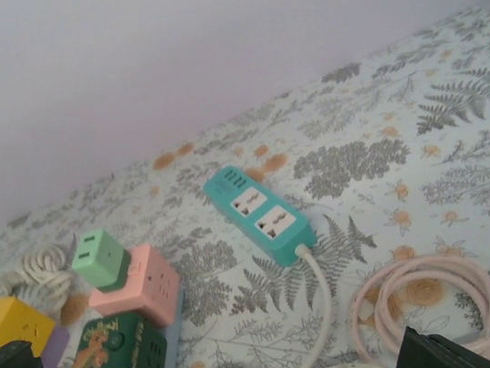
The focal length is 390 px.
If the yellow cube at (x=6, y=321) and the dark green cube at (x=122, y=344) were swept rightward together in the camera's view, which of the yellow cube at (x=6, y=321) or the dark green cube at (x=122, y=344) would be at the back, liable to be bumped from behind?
The yellow cube.
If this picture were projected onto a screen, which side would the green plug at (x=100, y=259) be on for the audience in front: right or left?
Left.
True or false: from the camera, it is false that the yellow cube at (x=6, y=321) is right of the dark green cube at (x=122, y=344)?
True.
